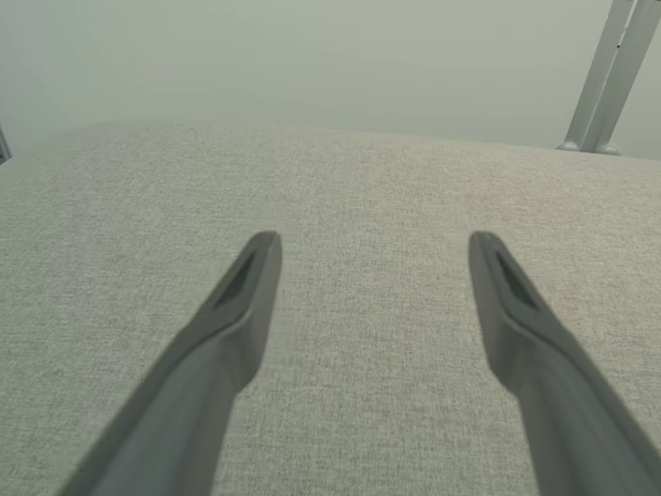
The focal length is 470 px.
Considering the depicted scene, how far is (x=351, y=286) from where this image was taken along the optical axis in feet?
0.87

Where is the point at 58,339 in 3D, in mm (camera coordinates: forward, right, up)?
(238, -133, -45)

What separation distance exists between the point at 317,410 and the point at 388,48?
59.6 centimetres

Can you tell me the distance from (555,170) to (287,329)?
0.29 metres

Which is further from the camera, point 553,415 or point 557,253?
point 557,253

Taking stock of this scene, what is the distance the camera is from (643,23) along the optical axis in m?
0.61

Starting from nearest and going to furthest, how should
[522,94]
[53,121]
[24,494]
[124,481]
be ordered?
1. [124,481]
2. [24,494]
3. [522,94]
4. [53,121]

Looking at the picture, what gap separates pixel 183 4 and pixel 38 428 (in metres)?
0.63

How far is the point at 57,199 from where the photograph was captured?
337 mm

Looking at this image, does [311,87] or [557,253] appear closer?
[557,253]

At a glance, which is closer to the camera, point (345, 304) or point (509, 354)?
point (509, 354)

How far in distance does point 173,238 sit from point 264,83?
0.49 m

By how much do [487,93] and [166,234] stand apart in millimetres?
576

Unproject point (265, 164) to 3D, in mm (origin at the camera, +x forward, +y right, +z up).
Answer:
(374, -52, 67)

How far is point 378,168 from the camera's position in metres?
0.37

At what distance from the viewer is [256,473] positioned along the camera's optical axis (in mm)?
190

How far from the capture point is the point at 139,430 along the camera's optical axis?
0.07 metres

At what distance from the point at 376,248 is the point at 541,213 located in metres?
0.13

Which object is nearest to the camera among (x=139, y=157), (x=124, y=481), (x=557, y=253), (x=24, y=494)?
(x=124, y=481)

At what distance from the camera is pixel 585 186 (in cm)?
36.6

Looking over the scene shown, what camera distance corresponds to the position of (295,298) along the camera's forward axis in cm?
25.7

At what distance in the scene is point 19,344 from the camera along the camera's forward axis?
23.6 cm

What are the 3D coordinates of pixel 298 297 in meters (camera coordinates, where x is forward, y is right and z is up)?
(0.257, -0.017, -0.026)
